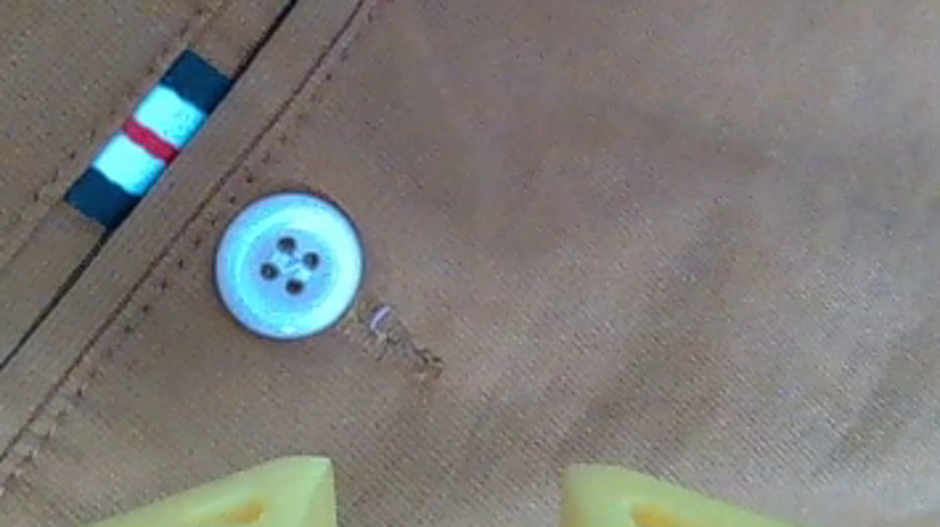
What's the approach-axis offset to the striped tag seen at (149,136) from the fingertips in centimetres? Round it. Just the number.
=> 6
How far ahead of the fingertips, along the gripper's axis, is the pale button seen at (289,266) in centimetres? Round it. Just the number.
=> 6
Check whether the pale button seen at (289,266) lies right of the TCP.
=> No
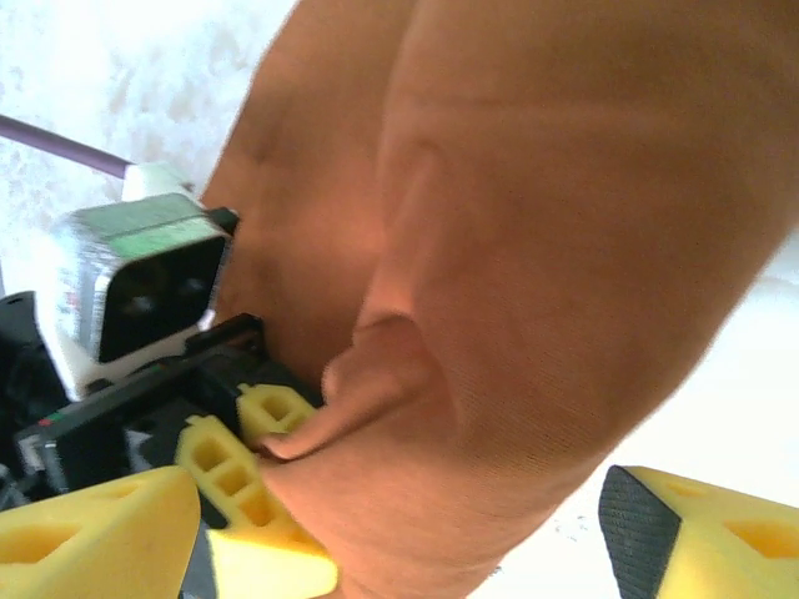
Check whether the cloth seen at (536,251) lies right of the TCP.
=> Yes
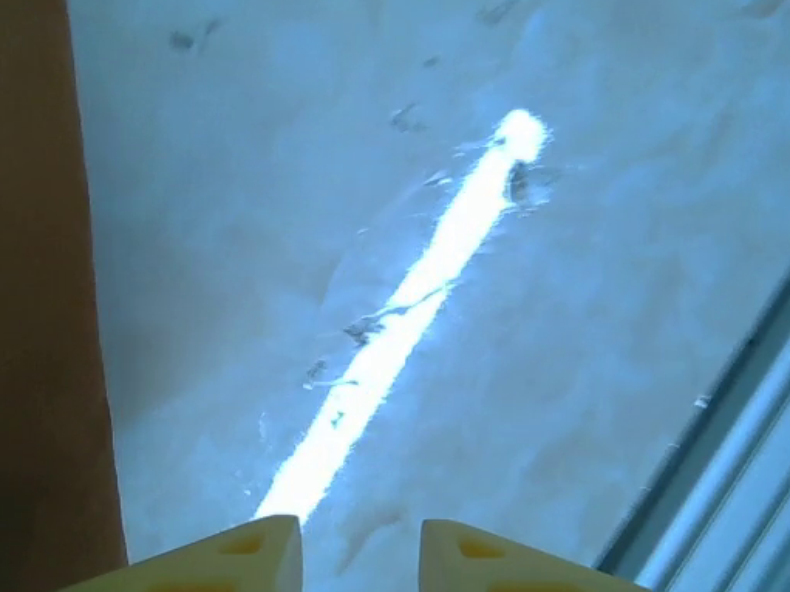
Check whether the metal rail seen at (786,459) lies right of the TCP.
=> Yes
